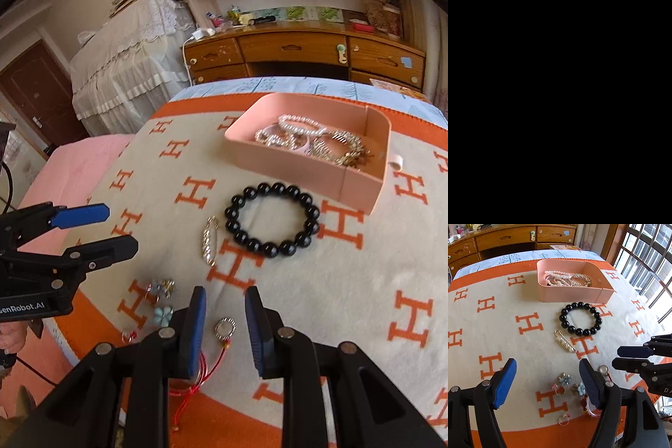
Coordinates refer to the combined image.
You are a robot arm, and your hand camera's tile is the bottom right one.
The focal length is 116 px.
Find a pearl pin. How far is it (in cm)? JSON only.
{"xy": [565, 344], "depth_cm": 20.5}
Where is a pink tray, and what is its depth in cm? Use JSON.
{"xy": [571, 296], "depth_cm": 24.3}
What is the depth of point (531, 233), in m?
0.669
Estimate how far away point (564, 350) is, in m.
0.203
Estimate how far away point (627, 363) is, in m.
0.120
